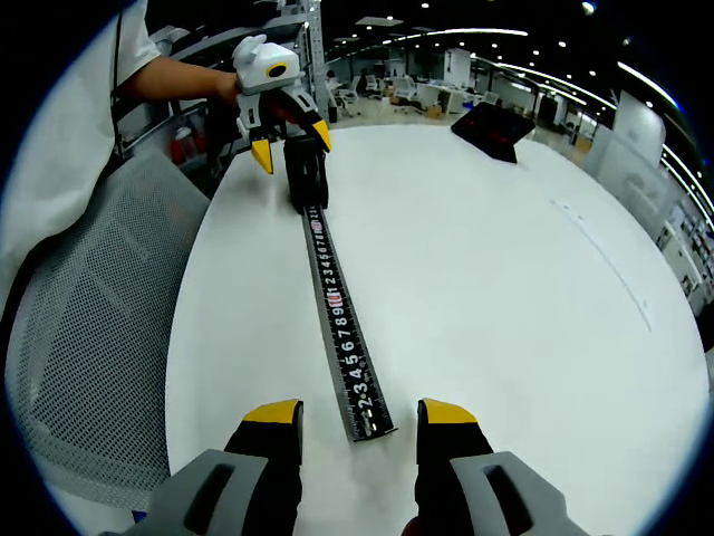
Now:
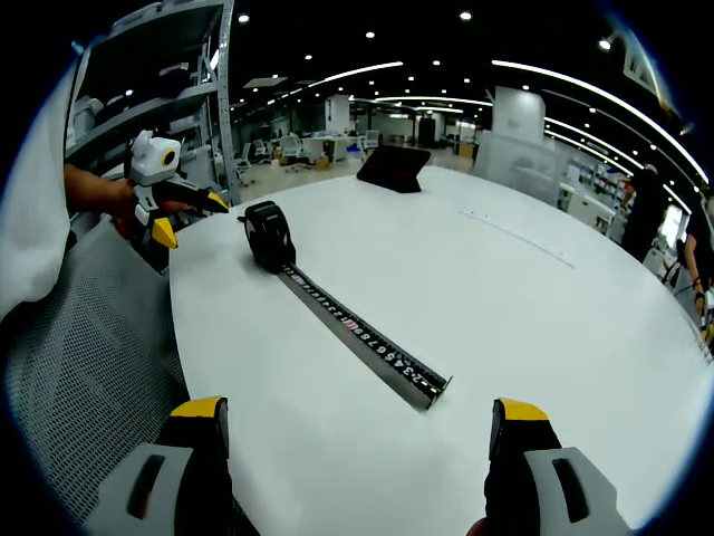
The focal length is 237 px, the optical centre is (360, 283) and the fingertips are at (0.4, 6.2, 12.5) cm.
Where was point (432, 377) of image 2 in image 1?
[380, 412]
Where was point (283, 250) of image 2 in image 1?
[316, 189]
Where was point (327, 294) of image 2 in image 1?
[334, 252]
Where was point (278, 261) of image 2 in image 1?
[307, 201]
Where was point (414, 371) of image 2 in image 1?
[367, 391]
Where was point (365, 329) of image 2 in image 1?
[346, 312]
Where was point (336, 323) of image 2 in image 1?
[321, 293]
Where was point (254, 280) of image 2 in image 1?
[279, 219]
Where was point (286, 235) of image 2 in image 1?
[318, 173]
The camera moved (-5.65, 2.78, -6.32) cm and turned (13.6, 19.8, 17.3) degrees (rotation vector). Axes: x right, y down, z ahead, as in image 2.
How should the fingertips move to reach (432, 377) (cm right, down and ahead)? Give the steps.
Same point in image 1: (380, 412)
Lens distortion: large, but it has little effect on this depth
Without the rotation = (380, 412) rotated by (-13.6, -19.8, -17.3) degrees = (349, 496)
Disparity in y = 496 - 377 = 119 px
Pixels from centre = 496 - 283 = 213 px
Depth = (focal length * move down - pixels from centre * move ahead) / disparity = (237 * 2.78 - 213 * (-6.32)) / 119 = (658.86 - (-1346.16)) / 119 = 2005.02 / 119 = 16.8 cm
Right of the camera ≈ 5.6 cm
Down from the camera ≈ 7.4 cm
Offset = (right, down, depth) - fingertips = (5.6, 7.4, 16.8) - (0.4, 6.2, 12.5) = (5.2, 1.2, 4.3) cm
Between the fingers? no
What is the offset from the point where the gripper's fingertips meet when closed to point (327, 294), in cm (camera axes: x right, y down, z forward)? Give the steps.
Same point in image 1: (334, 252)
Lens distortion: small
Without the rotation = (334, 252) rotated by (-13.6, -19.8, -17.3) degrees = (245, 332)
Disparity in x = 245 - 327 = -82 px
Pixels from centre = 245 - 360 = -115 px
Depth = (focal length * move right - pixels from centre * move ahead) / disparity = (237 * (-5.65) - (-115) * (-6.32)) / (-82) = (-1339.05 - 726.8) / (-82) = -2065.85 / (-82) = 25.2 cm
Right of the camera = (x - centre x) * depth / focal length = (327 - 360) * 25.2 / 237 = -3.5 cm
Down from the camera = (y - centre y) * depth / focal length = (294 - 283) * 25.2 / 237 = 1.2 cm
Offset = (right, down, depth) - fingertips = (-3.5, 1.2, 25.2) - (0.4, 6.2, 12.5) = (-3.9, -5.0, 12.7) cm
Between the fingers? no
